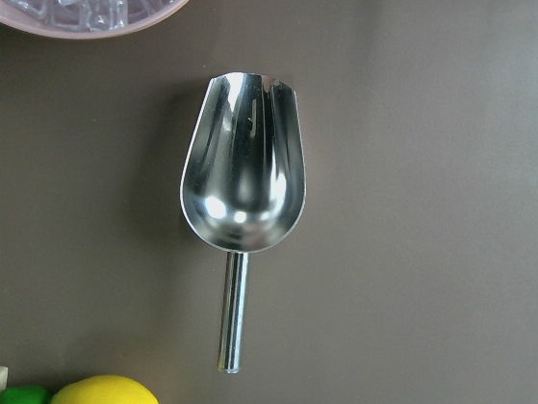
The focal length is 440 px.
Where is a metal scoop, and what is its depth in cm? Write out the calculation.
Position in the image: (243, 173)
Endpoints: (182, 209), (287, 234)
Apparent size = sqrt((287 - 182)^2 + (234 - 209)^2) = 108 px
True size ≈ 8.3 cm
Distance from the camera = focal length * true size / apparent size = 440 * 8.3 / 108 = 33.8 cm
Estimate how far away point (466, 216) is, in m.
0.43
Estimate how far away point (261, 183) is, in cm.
37.0
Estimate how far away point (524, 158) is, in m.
0.43
